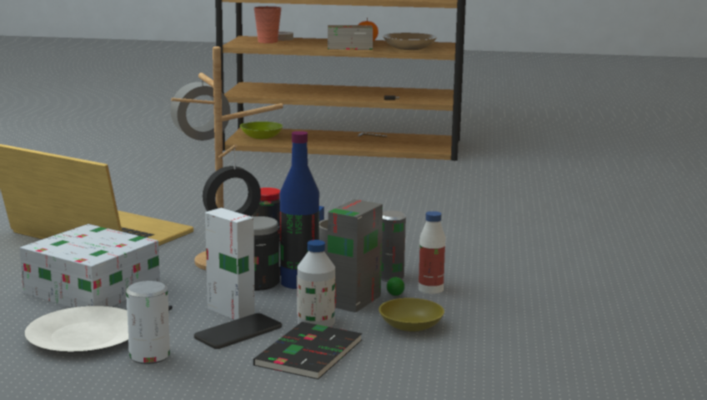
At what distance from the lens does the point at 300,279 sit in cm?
186.8

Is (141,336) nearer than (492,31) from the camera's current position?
Yes

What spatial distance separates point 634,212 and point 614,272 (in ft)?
1.484

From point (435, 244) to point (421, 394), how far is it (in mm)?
442

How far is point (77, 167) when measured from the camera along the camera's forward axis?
7.098ft

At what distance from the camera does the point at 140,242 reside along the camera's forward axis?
2.036 meters

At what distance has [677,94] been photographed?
4119 mm

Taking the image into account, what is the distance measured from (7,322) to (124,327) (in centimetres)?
22.1

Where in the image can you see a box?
(356, 252)

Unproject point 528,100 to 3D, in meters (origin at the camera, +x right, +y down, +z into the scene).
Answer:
(0.650, -0.369, 3.962)

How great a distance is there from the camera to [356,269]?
6.339 ft

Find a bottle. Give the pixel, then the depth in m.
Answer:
[298, 212], 2.022 m

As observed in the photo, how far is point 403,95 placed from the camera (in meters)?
3.161

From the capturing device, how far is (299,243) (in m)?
2.040

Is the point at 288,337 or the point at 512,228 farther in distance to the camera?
the point at 512,228

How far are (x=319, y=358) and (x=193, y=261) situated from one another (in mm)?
569

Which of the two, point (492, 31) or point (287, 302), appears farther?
point (492, 31)

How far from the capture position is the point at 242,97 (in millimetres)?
3101

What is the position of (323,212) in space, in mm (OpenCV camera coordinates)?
(-65, 28, 2299)
